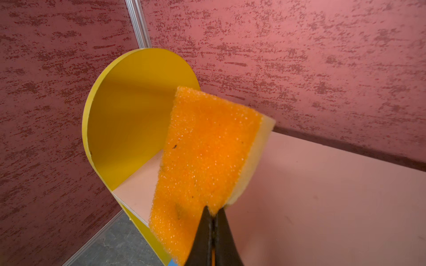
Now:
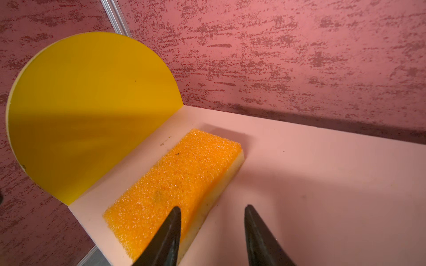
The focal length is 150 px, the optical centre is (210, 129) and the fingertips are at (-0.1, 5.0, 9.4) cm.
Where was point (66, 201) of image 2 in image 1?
[111, 186]
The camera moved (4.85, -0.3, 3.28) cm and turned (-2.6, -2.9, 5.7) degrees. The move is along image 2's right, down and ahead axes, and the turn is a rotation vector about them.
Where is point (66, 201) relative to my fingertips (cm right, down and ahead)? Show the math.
Match in image 1: (111, 186)
Lens distortion: small
Corrected for the turn = (111, 186) rotated by (2.6, 2.9, -5.7) degrees = (129, 185)
Disparity in x = 129 - 66 = 63 px
Pixels from centre = 129 - 210 = -81 px
Depth = (focal length * move right - pixels from centre * move ahead) / disparity = (150 * 4.85 - (-81) * 3.28) / 63 = (727.5 - (-265.68)) / 63 = 993.18 / 63 = 15.8 cm
Right of the camera ≈ -15.1 cm
Down from the camera ≈ 7.1 cm
From the fingertips = (right, down, depth) - fingertips = (-15.1, 7.1, 15.8) - (-0.1, 5.0, 9.4) = (-15.0, 2.1, 6.4) cm
Would the fingertips close on that exact spot? no
